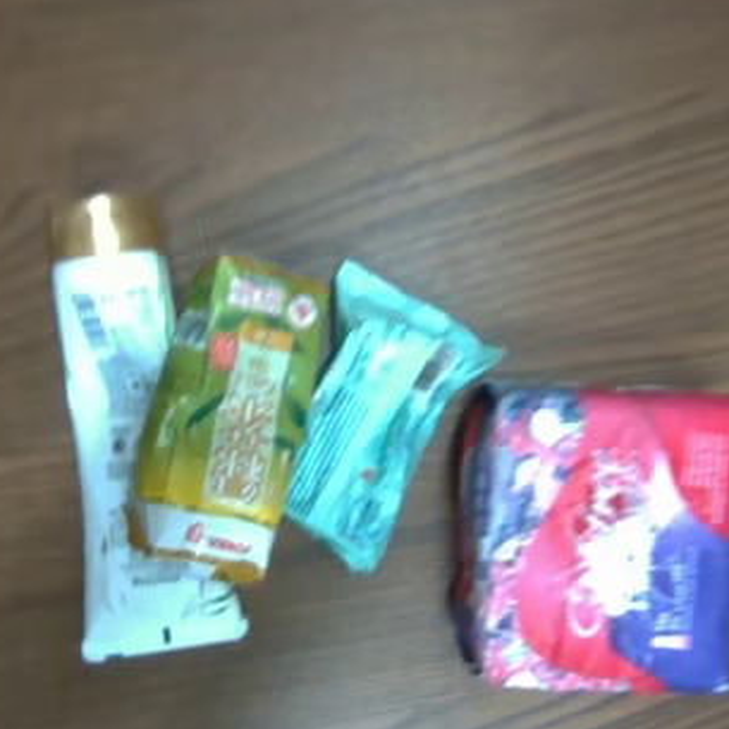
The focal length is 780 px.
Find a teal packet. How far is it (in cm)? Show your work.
Position in the image: (409, 357)
Edge pixels: (296, 519), (425, 304)
Size in the image = √((425 − 296)² + (519 − 304)²) = 251 px
Real size ≈ 11.7 cm
Depth = focal length × real size ÷ size in the image = 780 × 11.7 ÷ 251 = 36.4 cm
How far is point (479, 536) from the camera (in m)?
0.339
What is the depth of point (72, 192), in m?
0.373
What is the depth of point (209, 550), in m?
0.314
